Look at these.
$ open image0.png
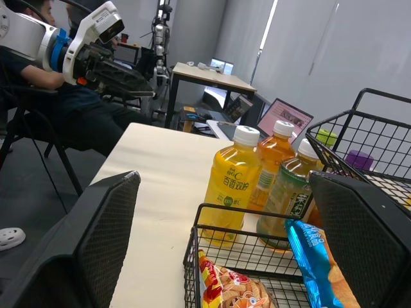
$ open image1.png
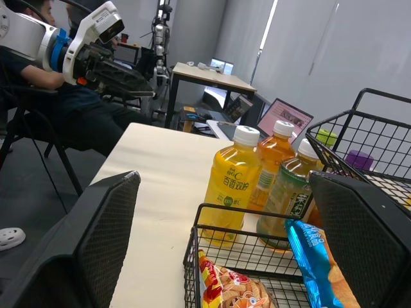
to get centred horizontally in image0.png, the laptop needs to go left.
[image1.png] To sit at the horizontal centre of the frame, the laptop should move left.
